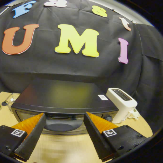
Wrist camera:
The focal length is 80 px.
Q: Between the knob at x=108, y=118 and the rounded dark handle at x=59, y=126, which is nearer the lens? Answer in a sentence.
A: Between the rounded dark handle at x=59, y=126 and the knob at x=108, y=118, the lens is nearest to the rounded dark handle.
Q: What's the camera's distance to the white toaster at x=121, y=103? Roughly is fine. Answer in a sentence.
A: The white toaster at x=121, y=103 lies at roughly 32cm from the camera.
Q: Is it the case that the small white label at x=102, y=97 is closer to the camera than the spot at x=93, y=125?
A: No.
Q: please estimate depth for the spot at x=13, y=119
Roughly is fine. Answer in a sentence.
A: From where the picture was taken, the spot at x=13, y=119 is about 22cm away.
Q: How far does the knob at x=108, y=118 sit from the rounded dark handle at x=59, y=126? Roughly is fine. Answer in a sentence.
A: The direct distance between the rounded dark handle at x=59, y=126 and the knob at x=108, y=118 works out to 15cm.
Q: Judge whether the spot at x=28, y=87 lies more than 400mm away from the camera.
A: No.
